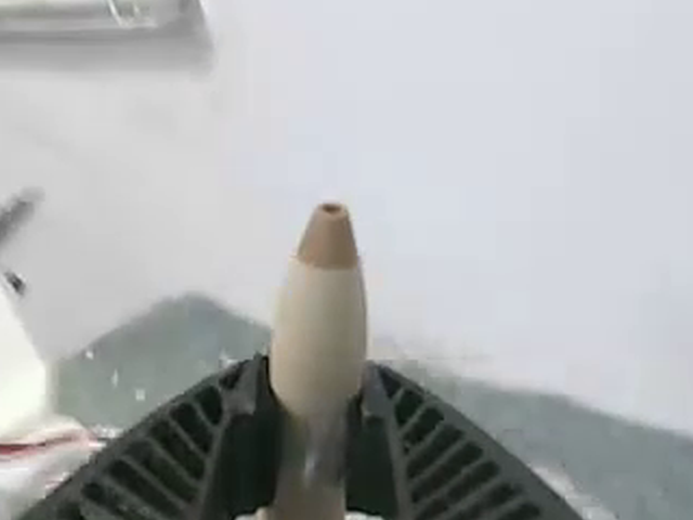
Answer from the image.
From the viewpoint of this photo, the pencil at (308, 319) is 11.9 cm away.
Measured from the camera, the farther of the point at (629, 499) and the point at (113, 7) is the point at (113, 7).
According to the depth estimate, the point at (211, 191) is 76.0 cm from the camera.
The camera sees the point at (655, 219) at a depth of 51.4 cm.
